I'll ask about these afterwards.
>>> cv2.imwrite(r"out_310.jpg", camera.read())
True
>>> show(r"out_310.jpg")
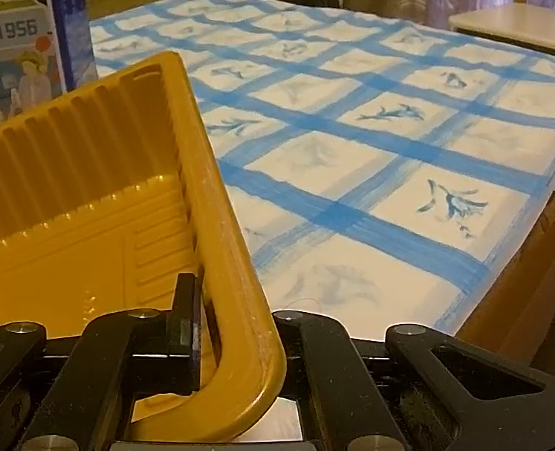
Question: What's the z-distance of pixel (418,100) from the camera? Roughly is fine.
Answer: Roughly 52 cm from the viewpoint.

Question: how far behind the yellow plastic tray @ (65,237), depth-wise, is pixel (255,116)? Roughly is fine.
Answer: Looks like 21 cm.

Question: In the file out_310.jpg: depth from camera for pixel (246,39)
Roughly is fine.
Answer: 74 cm or so.

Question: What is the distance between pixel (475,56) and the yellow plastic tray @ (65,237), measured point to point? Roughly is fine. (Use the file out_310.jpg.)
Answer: I get 54 cm.

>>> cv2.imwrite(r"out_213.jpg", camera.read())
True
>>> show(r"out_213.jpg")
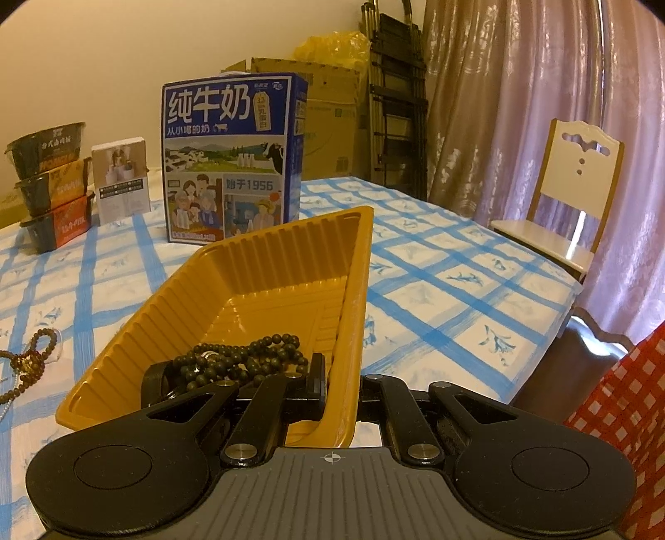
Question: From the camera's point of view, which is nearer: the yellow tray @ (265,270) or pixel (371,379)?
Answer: pixel (371,379)

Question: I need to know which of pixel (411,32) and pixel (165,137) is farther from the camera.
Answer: I think pixel (411,32).

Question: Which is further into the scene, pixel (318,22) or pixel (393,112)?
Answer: The more distant is pixel (393,112).

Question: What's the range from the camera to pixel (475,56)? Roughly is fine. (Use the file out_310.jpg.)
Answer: Approximately 63 cm.

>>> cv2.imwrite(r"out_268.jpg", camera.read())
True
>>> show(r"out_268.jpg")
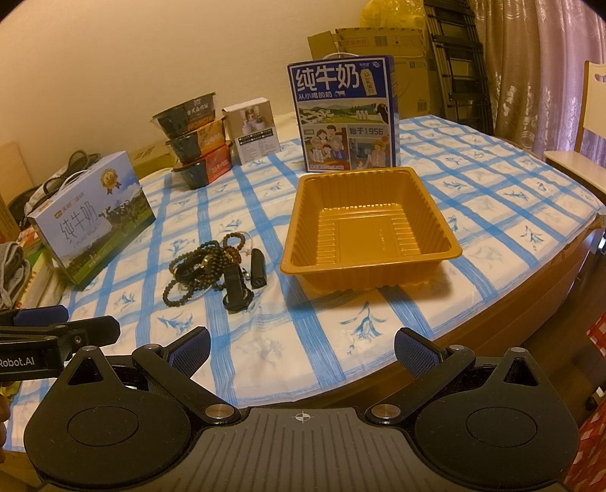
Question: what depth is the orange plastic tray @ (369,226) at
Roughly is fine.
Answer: Looks like 46 cm.

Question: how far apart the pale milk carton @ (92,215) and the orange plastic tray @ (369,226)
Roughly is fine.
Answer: Straight line: 57 cm.

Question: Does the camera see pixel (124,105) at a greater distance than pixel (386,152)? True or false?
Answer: True

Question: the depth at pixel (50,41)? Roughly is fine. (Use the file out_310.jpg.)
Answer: About 44 cm from the camera.

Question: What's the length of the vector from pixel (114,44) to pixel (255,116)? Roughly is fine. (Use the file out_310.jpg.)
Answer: Approximately 36 cm.

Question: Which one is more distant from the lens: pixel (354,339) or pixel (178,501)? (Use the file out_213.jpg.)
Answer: Looks like pixel (354,339).

